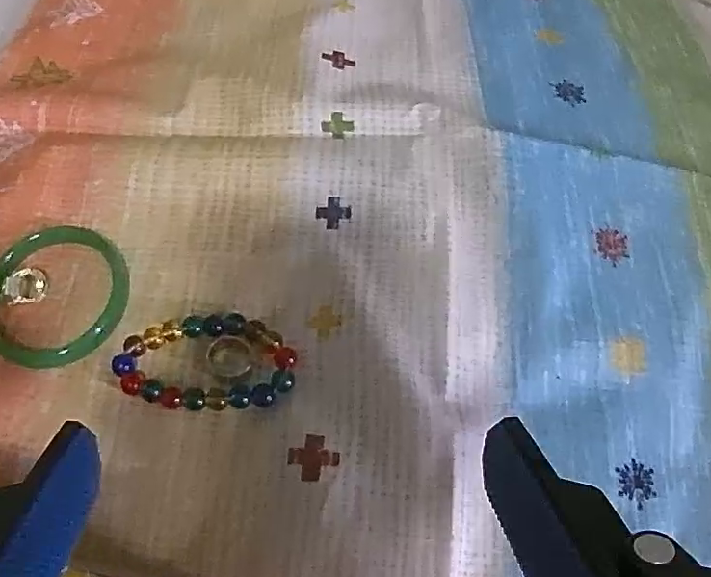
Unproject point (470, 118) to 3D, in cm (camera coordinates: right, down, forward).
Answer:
(6.4, -9.2, 31.2)

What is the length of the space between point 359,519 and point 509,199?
6.50 inches

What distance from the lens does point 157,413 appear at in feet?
0.742

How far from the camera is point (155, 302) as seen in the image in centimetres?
25.0

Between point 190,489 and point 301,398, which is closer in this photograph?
point 190,489

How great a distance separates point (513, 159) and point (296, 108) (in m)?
0.117

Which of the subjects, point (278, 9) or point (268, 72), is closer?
point (268, 72)

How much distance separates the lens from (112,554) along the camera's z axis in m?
0.197

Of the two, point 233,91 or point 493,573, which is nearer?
point 493,573

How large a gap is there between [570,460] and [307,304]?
0.130 meters

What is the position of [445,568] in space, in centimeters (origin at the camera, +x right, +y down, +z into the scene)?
(3.4, 10.0, 19.5)

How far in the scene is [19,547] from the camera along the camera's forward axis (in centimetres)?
7.0

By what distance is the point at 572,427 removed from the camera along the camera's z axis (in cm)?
23.5

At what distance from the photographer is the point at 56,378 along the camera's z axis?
0.750 ft

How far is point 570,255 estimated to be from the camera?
272 mm

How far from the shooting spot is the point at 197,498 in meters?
0.211

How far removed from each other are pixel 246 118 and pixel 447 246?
4.96 inches

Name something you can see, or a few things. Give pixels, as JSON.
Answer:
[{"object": "multicoloured bead bracelet", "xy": [206, 362]}, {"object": "green bangle", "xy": [54, 308]}]
